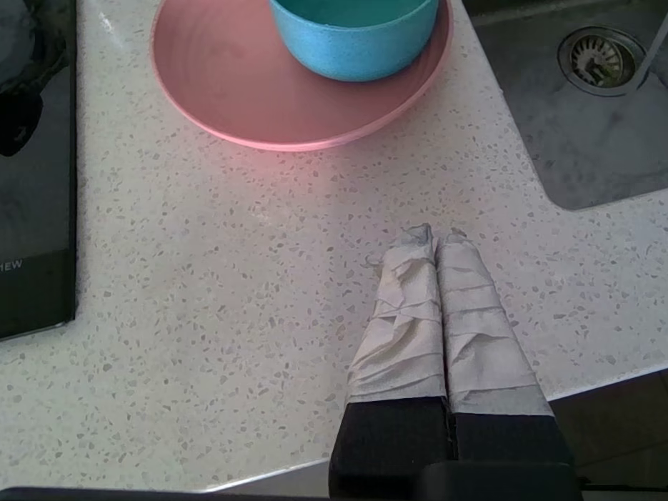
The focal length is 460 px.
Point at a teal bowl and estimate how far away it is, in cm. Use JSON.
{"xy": [355, 36], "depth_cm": 26.6}
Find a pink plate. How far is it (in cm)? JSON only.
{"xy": [248, 93], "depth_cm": 31.4}
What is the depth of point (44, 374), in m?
0.261
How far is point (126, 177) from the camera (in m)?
0.303
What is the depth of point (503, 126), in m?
0.307
